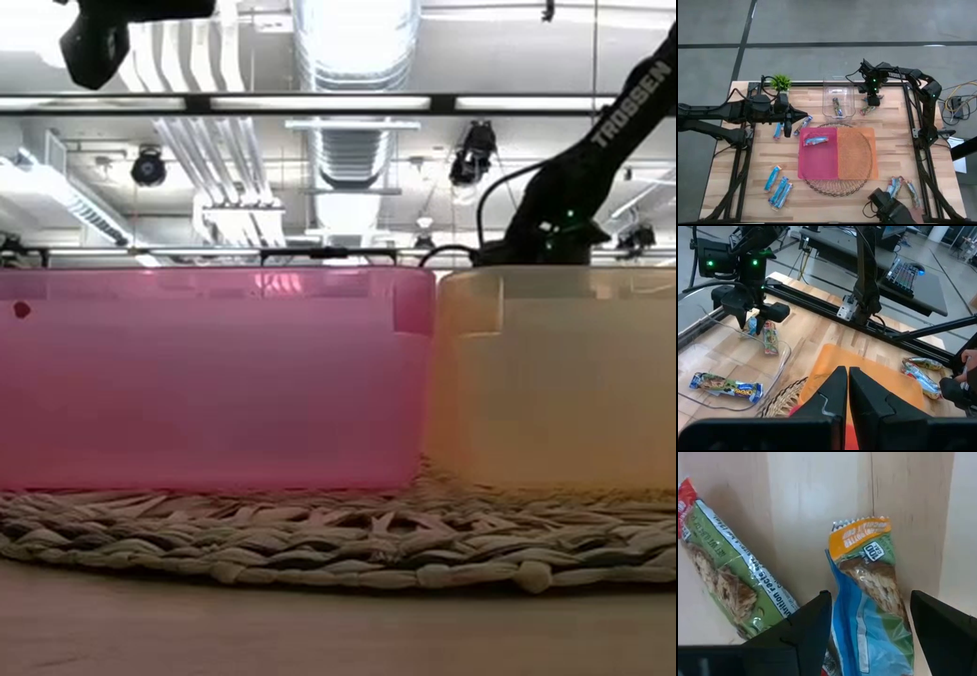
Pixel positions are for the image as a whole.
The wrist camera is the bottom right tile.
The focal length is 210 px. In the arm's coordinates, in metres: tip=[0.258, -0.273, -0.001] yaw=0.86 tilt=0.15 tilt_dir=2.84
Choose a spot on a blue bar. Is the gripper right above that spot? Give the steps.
Blue bar: pixel (870, 600)
Where the gripper would land: (876, 602)
Offset right in the image ~ -0.002 m
Offset up in the image ~ 0.007 m
Image right, in the arm's axes = (cos(yaw), sin(yaw)) = (cos(0.86), sin(0.86)) = (0.652, 0.758)
Image up, in the arm's axes = (-sin(yaw), cos(yaw)) = (-0.758, 0.652)
Move = offset right * image right + offset up * image up = -0.002 * (0.652, 0.758) + 0.007 * (-0.758, 0.652) = (-0.007, 0.003) m
New position = tip + move = (0.258, -0.273) + (-0.007, 0.003) = (0.251, -0.270) m
Length of the move = sqrt((-0.007)**2 + 0.003**2) = 0.008 m
Lined up (within 0.02 m)? 0.008 < 0.02, so yes
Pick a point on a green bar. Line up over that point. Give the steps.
Green bar: pixel (725, 583)
Where the gripper would land: (876, 602)
Offset right in the image ~ -0.071 m
Offset up in the image ~ 0.012 m
Image right, in the arm's axes = (cos(yaw), sin(yaw)) = (cos(0.86), sin(0.86)) = (0.652, 0.758)
Image up, in the arm's axes = (-sin(yaw), cos(yaw)) = (-0.758, 0.652)
Move = offset right * image right + offset up * image up = -0.071 * (0.652, 0.758) + 0.012 * (-0.758, 0.652) = (-0.055, -0.046) m
New position = tip + move = (0.258, -0.273) + (-0.055, -0.046) = (0.203, -0.319) m
Length of the move = sqrt((-0.055)**2 + (-0.046)**2) = 0.072 m
Lined up to begin with (within 0.02 m)? 0.072 >= 0.02, so no
